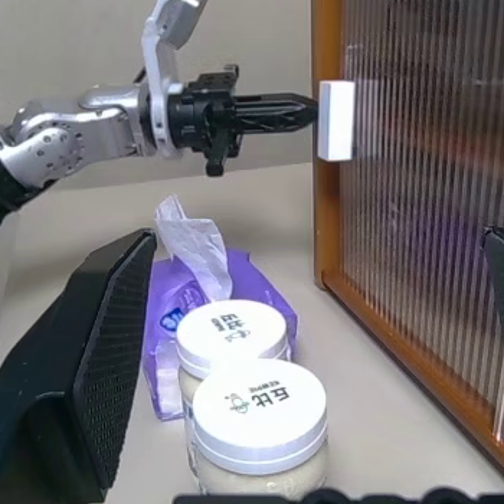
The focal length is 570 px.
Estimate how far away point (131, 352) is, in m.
0.091
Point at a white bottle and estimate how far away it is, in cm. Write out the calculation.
Pixel: (259, 409)
Edges: (195, 429), (326, 429)
Span in pixels = 326 - 195 = 131 px
Real span: about 5.0 cm
Distance from the camera = focal length * real span / span in pixels = 570 * 5.0 / 131 = 21.8 cm
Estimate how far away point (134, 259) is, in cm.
9.6
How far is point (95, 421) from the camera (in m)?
0.073
